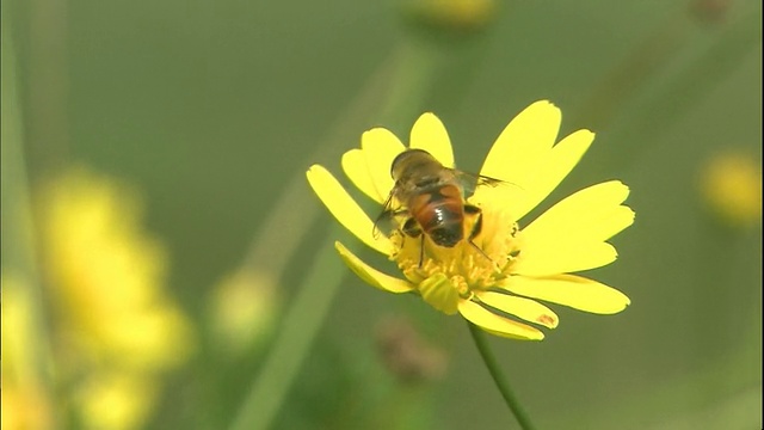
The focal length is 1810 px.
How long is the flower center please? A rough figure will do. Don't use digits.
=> fifteen millimetres
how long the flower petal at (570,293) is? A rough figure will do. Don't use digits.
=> fourteen millimetres
